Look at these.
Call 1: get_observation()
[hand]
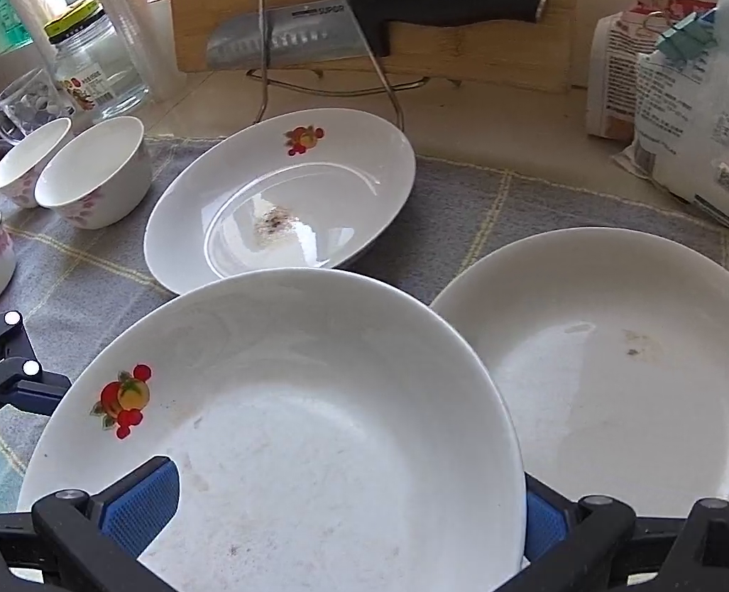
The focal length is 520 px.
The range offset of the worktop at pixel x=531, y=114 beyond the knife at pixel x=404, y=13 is 2.7 inches.
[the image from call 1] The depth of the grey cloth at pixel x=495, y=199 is 12.6 inches.
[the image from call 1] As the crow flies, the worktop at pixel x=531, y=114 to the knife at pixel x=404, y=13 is 5.0 inches.
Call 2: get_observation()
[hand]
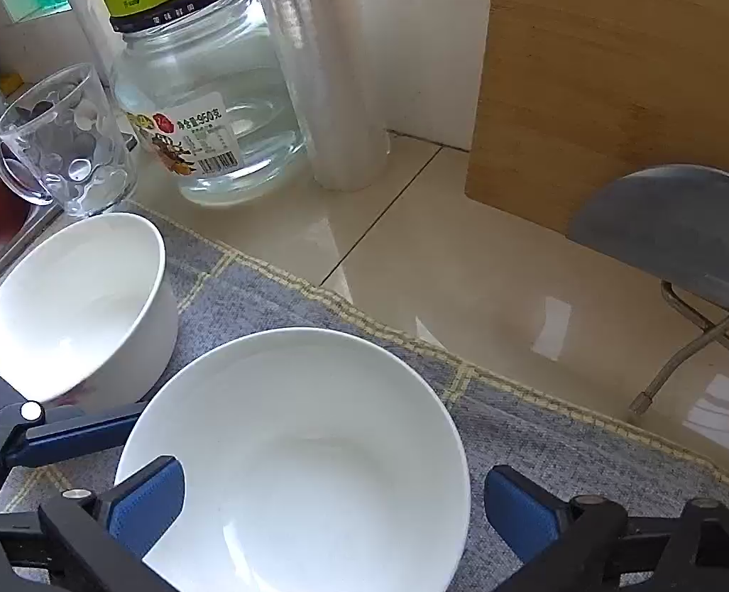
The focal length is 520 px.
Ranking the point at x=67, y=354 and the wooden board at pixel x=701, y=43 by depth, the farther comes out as the point at x=67, y=354.
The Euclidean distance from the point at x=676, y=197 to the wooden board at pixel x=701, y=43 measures 2.1 inches.
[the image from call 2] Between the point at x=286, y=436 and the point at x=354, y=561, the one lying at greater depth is the point at x=286, y=436.
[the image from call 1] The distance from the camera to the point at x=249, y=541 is 5.6 inches.
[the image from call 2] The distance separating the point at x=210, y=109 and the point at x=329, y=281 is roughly 4.5 inches.
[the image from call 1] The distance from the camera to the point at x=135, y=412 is 6.7 inches.
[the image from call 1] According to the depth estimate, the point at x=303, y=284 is 6.6 inches from the camera.
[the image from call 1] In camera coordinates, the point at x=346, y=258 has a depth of 10.7 inches.
